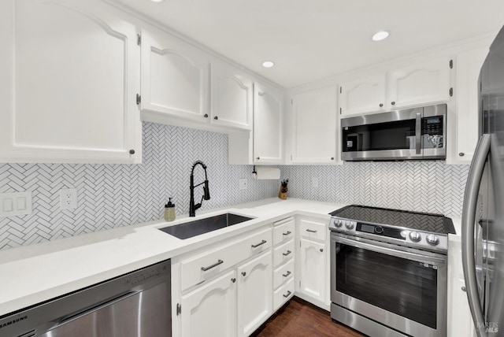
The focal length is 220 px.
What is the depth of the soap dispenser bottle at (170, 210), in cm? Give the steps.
Endpoints: (169, 197), (169, 221)
True size ≈ 18.4 cm
Size in pixels = 221 − 197 = 24 px
Distance from the camera = focal length × true size / size in pixels = 220 × 18.4 / 24 = 168.7 cm
